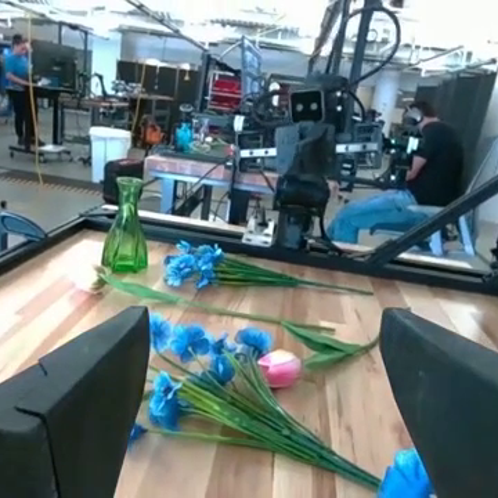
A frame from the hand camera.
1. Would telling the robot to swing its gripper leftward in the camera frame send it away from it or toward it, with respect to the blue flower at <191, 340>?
toward it
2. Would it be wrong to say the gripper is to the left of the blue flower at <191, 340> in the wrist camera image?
yes
